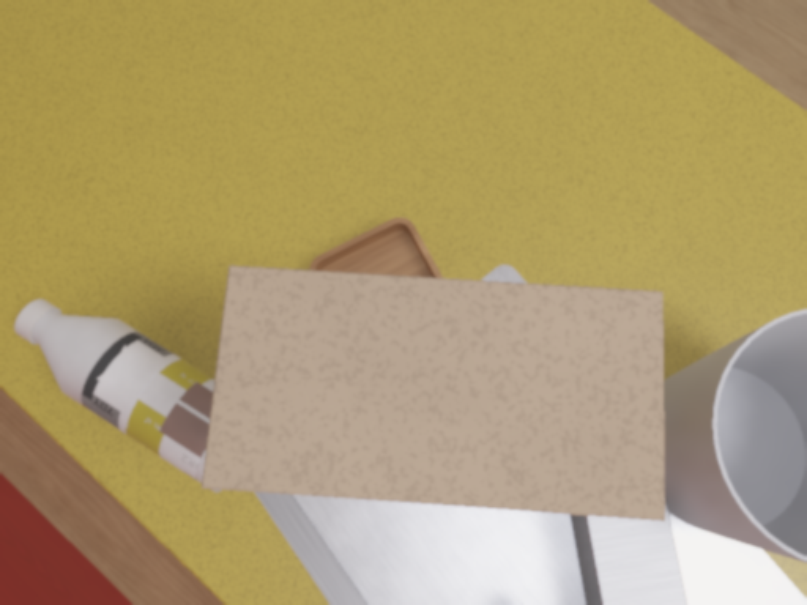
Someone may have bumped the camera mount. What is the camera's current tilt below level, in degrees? around 77 deg
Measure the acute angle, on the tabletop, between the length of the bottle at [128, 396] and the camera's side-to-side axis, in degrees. around 31 deg
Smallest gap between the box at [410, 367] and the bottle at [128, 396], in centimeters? around 2.4 centimetres
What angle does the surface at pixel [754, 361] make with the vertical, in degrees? around 3 deg
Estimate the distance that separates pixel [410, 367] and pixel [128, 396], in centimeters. around 27.0 centimetres
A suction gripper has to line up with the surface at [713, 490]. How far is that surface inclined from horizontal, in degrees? around 88 deg
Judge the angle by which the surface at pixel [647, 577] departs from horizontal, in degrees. around 0 deg
